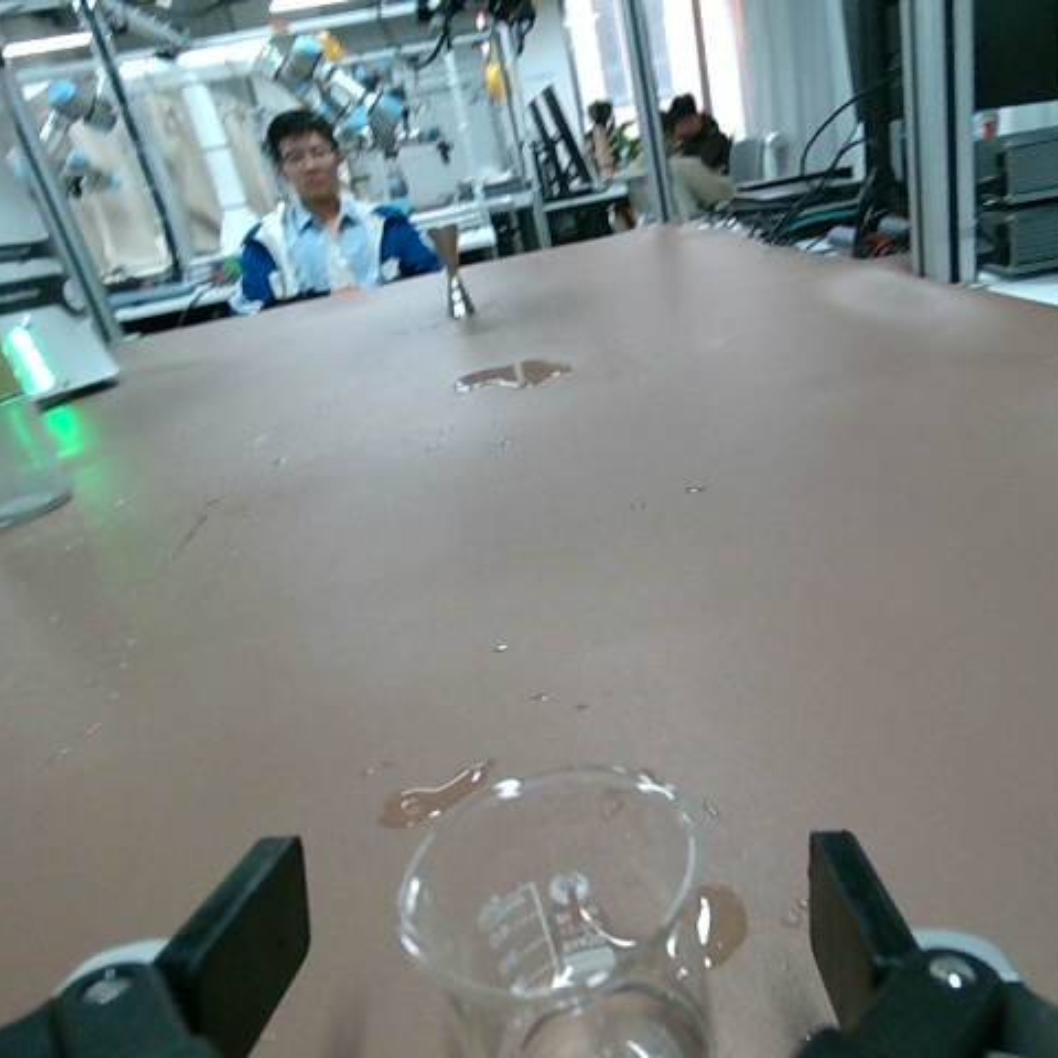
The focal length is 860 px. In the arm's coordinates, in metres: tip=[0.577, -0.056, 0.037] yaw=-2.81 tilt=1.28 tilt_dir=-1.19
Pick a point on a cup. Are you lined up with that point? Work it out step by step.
Cup: pixel (547, 891)
Where the gripper would land if lowered straight down: (598, 984)
Offset right in the picture ≈ -0.015 m
Offset up in the picture ≈ 0.034 m
Picture right, in the arm's axes = (cos(yaw), sin(yaw)) = (cos(-2.81), sin(-2.81)) = (-0.946, -0.326)
Picture up, in the arm's axes = (-sin(yaw), cos(yaw)) = (0.326, -0.946)
Move = offset right × picture right + offset up × picture up = -0.015 × (-0.946, -0.326) + 0.034 × (0.326, -0.946) = (0.025, -0.027) m
New position = tip + move = (0.577, -0.056) + (0.025, -0.027) = (0.602, -0.083) m
Length of the move = √(0.025² + (-0.027)²) = 0.037 m
Lined up (within 0.02 m)? 0.037 ≥ 0.02, so no
